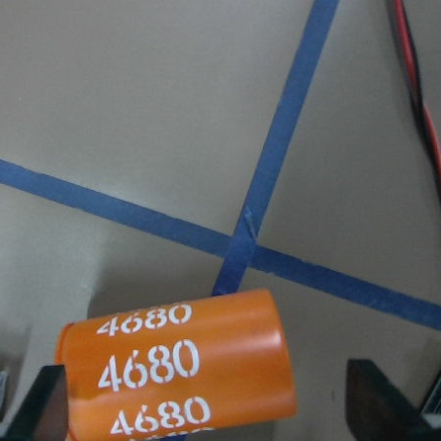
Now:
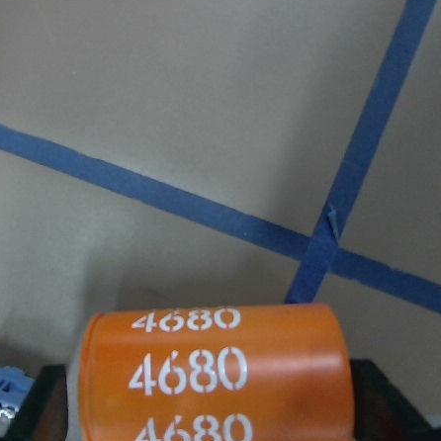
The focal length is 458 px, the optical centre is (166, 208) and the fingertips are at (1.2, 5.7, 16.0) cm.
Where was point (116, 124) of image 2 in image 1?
[58, 142]
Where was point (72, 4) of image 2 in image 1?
[17, 39]
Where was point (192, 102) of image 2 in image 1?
[124, 122]
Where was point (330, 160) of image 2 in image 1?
[245, 169]
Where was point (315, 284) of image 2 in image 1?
[238, 278]
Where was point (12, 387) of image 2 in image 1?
out of view
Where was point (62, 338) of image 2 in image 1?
[16, 337]
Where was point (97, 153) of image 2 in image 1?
[42, 169]
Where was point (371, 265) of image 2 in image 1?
[285, 259]
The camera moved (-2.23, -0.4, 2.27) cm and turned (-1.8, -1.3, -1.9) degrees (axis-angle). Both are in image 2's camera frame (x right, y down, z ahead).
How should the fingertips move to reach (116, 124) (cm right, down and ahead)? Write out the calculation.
Same point in image 1: (58, 142)
Lens distortion: small
With the camera's turn undone = (58, 142) rotated by (1.8, 1.3, 1.9) degrees = (71, 124)
Parallax in x = 71 − 116 = -45 px
Pixels from centre = 71 − 166 = -95 px
Depth = (focal length × move right − pixels from centre × move ahead) / parallax = (458 × (-2.23) − (-95) × 2.27) / (-45) = (-1021.34 − (-215.65)) / (-45) = -805.69 / (-45) = 17.9 cm
Right of the camera = (x − centre x) × depth / focal length = (116 − 166) × 17.9 / 458 = -2.0 cm
Down from the camera = (y − centre y) × depth / focal length = (124 − 208) × 17.9 / 458 = -3.3 cm
From the fingertips = (right, down, depth) − fingertips = (-2.0, -3.3, 17.9) − (1.2, 5.7, 16.0) = (-3.2, -9.0, 1.9) cm
Between the fingers? no
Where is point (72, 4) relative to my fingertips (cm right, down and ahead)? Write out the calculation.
Same point in image 1: (17, 39)
Lens distortion: small
With the camera's turn undone = (17, 39) rotated by (1.8, 1.3, 1.9) degrees = (33, 19)
Parallax in x = 33 − 72 = -39 px
Pixels from centre = 33 − 166 = -133 px
Depth = (focal length × move right − pixels from centre × move ahead) / parallax = (458 × (-2.23) − (-133) × 2.27) / (-39) = (-1021.34 − (-301.91)) / (-39) = -719.43 / (-39) = 18.4 cm
Right of the camera = (x − centre x) × depth / focal length = (72 − 166) × 18.4 / 458 = -3.8 cm
Down from the camera = (y − centre y) × depth / focal length = (4 − 208) × 18.4 / 458 = -8.2 cm
From the fingertips = (right, down, depth) − fingertips = (-3.8, -8.2, 18.4) − (1.2, 5.7, 16.0) = (-5.0, -13.9, 2.4) cm
Between the fingers? no
